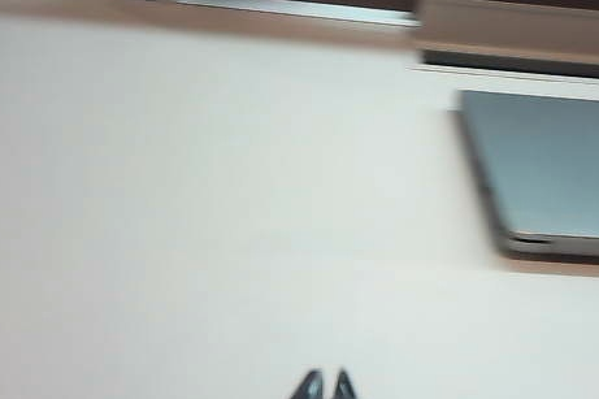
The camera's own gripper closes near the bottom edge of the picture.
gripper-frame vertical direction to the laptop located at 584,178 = down
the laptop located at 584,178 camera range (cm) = 43.3
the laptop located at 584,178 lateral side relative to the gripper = right
